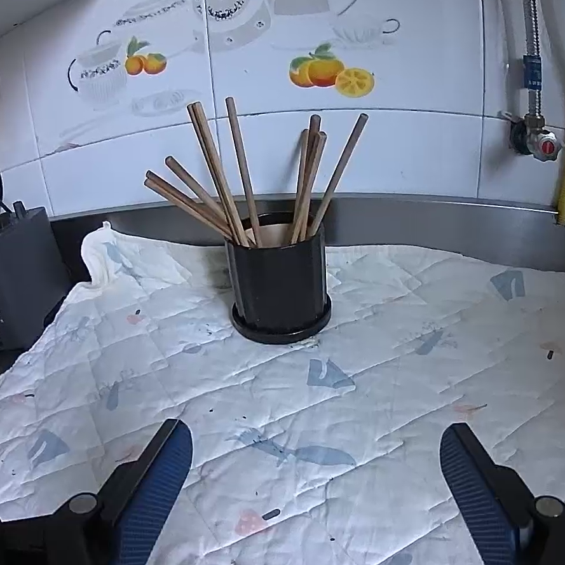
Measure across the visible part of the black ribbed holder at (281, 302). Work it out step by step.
Physical size ≈ 9.6 cm
Edges: (234, 292), (325, 283)
Size in the image = √((325 - 234)² + (292 - 283)²) = 91 px
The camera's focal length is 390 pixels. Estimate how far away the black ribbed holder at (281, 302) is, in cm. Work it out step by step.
Depth = focal length · physical size / size in the image = 390 · 9.6 / 91 = 41.1 cm
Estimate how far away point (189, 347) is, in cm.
40.9
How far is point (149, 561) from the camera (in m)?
0.213
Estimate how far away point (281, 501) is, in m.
0.258
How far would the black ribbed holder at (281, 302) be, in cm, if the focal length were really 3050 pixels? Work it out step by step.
Depth = focal length · physical size / size in the image = 3050 · 9.6 / 91 = 321.8 cm
